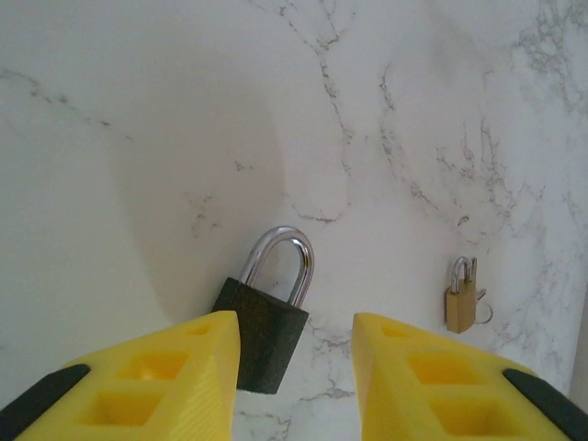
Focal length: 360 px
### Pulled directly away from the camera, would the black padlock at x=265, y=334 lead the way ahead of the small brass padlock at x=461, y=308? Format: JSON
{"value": "no"}

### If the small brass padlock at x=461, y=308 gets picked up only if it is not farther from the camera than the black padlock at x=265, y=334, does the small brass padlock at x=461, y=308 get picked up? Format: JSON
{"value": "no"}

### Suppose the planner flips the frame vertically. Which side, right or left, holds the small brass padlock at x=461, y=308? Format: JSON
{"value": "right"}

